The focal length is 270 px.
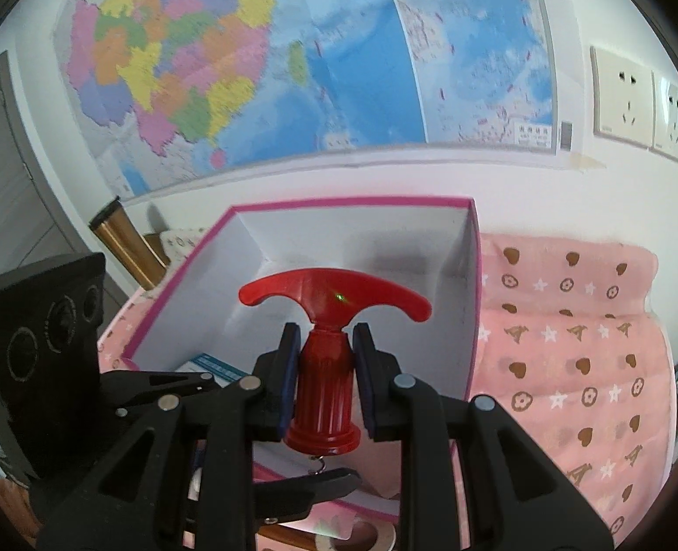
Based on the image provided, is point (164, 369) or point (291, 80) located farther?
point (164, 369)

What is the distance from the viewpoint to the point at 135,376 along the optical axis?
0.392 feet

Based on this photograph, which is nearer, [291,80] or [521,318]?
[291,80]

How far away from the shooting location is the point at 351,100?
21.4 centimetres

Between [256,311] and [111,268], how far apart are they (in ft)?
4.393

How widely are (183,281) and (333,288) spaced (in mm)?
238

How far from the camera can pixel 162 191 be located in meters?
0.429

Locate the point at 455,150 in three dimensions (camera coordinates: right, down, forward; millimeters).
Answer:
(110, -115, 216)

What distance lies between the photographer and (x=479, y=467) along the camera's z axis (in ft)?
0.162

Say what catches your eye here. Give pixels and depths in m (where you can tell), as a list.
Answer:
- open pink-rimmed box (475,304): 0.154 m
- red T-handled corkscrew (325,374): 0.104 m
- pink patterned cloth (568,383)
- gold tumbler (126,247): 0.394 m

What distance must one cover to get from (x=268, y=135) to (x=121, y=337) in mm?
439

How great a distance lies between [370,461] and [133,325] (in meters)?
0.462

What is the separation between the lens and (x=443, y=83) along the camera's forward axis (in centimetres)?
17.3

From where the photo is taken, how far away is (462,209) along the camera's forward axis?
21.7 centimetres

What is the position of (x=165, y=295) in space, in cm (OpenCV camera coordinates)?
(-18.8, 2.4, 25.1)

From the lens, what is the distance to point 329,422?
0.329ft

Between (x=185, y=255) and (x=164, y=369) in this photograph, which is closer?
(x=164, y=369)

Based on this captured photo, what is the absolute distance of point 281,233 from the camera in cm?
33.5
